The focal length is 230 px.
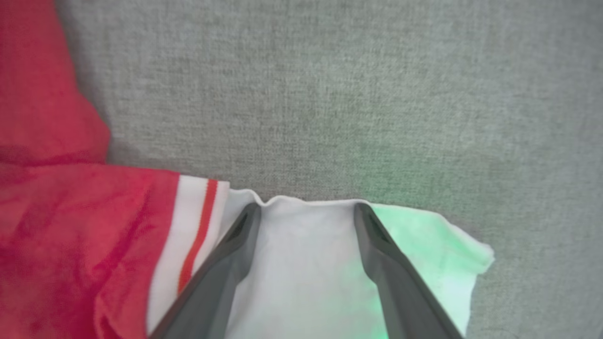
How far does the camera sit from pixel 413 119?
106 millimetres

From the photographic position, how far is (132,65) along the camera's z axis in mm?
102

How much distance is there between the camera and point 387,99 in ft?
0.346

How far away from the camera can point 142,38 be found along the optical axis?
0.330 feet

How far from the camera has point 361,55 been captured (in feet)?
0.326

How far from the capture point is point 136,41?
101 mm
